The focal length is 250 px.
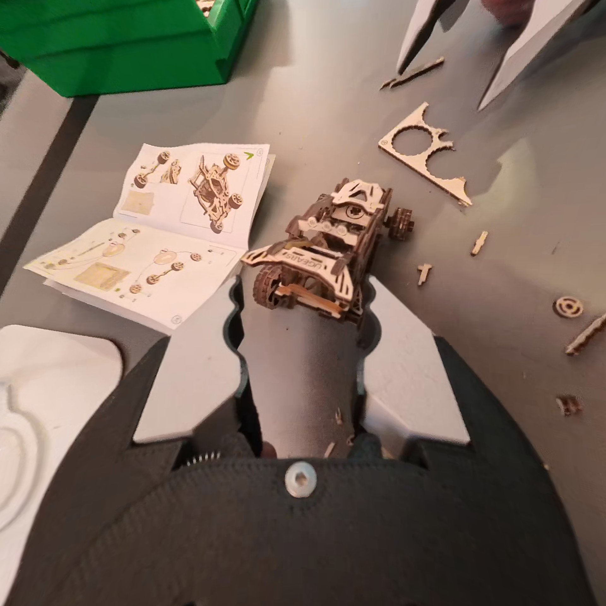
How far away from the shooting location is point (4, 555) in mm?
183

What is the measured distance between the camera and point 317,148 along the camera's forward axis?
235 mm

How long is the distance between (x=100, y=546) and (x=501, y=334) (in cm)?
19.9

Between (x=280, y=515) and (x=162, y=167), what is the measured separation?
0.31m

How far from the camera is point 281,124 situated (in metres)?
0.25

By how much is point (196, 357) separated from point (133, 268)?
0.17m

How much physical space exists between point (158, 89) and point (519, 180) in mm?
400

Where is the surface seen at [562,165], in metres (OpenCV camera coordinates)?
(0.185, -0.098, 0.181)

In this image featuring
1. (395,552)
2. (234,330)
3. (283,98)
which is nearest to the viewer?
(395,552)

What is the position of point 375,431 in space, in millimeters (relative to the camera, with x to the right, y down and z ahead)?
(20, 35, 70)

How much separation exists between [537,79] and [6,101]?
3168mm

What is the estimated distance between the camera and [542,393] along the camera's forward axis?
0.483 feet

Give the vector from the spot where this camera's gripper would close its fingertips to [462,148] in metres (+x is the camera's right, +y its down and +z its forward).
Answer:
(0.127, -0.107, 0.051)

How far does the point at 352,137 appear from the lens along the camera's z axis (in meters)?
0.23

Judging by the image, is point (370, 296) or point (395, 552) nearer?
point (395, 552)

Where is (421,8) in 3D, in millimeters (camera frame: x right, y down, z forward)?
(78, -194, 167)

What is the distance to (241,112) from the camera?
0.27 m

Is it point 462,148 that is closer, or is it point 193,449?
point 193,449

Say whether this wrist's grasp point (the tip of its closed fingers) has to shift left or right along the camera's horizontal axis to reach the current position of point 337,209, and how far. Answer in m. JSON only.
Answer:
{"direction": "right", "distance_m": 0.023}

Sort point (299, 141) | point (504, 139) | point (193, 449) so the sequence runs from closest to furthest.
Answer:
point (193, 449)
point (504, 139)
point (299, 141)

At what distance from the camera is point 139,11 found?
0.23 meters

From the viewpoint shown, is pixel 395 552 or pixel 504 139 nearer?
pixel 395 552

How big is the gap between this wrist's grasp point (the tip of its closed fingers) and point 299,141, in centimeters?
16.5

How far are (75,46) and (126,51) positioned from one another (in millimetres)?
62

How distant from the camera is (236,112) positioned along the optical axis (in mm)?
273

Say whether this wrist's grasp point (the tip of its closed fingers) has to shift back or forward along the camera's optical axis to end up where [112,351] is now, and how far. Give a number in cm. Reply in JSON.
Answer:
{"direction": "forward", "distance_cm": 6.2}

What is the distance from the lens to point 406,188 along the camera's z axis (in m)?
0.20
